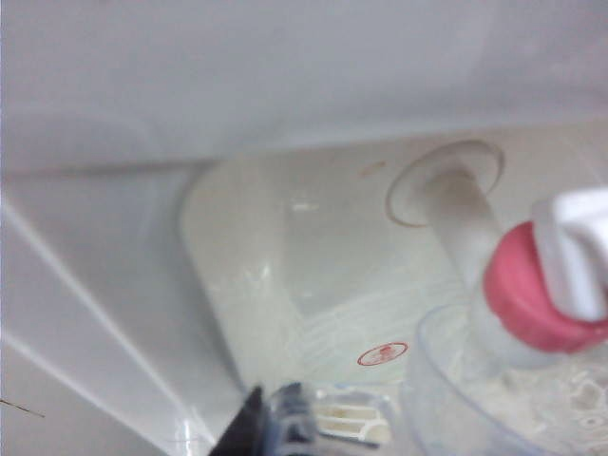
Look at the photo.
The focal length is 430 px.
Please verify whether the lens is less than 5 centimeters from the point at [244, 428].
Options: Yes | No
No
